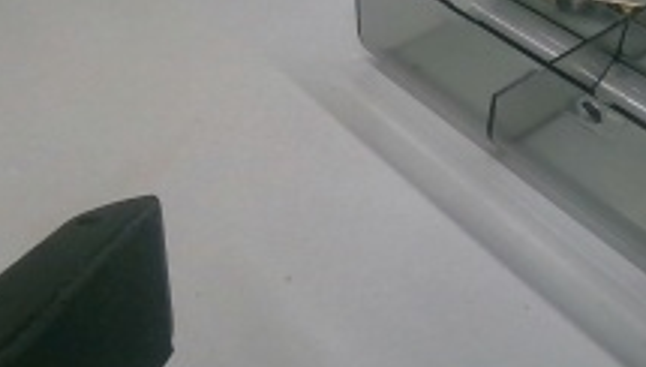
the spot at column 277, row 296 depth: 16.5 cm.
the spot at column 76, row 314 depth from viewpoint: 6.7 cm.
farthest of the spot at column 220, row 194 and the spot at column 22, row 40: The spot at column 22, row 40.
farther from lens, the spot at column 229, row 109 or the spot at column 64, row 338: The spot at column 229, row 109.
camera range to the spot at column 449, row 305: 16.0 cm.
